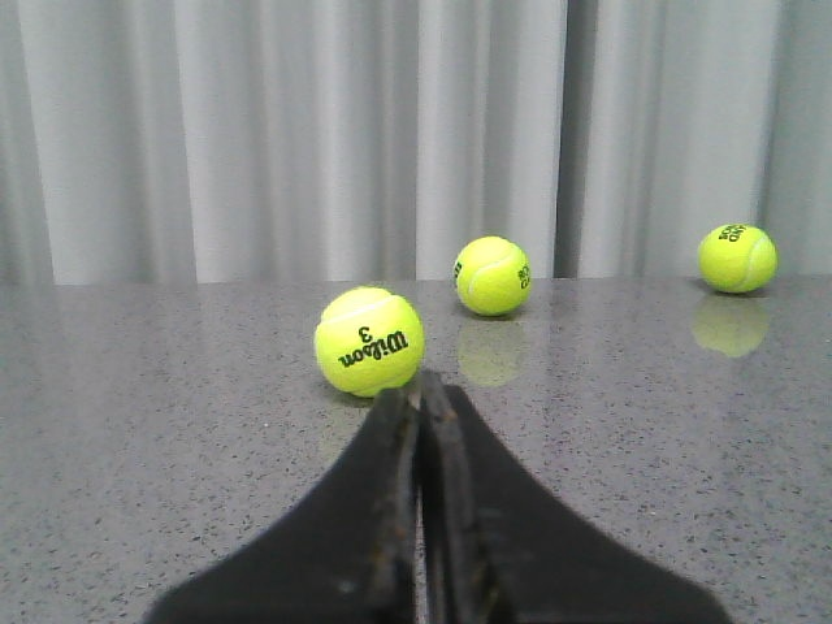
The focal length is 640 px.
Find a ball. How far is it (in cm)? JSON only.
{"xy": [368, 332], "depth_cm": 37.2}
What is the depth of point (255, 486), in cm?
30.9
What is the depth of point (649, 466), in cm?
32.2
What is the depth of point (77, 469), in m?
0.326
